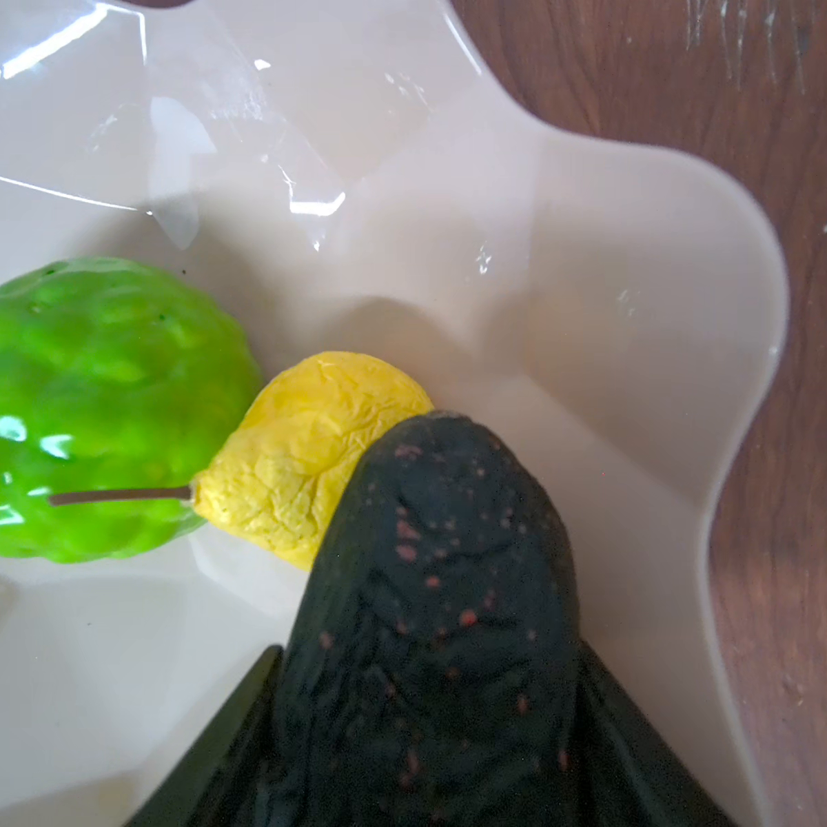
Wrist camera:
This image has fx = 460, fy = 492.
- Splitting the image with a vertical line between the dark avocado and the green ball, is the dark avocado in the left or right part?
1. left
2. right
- 2
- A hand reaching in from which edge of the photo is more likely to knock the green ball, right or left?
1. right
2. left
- 2
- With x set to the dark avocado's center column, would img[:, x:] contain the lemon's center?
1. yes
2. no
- 2
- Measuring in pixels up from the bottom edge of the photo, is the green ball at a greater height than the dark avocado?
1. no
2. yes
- 2
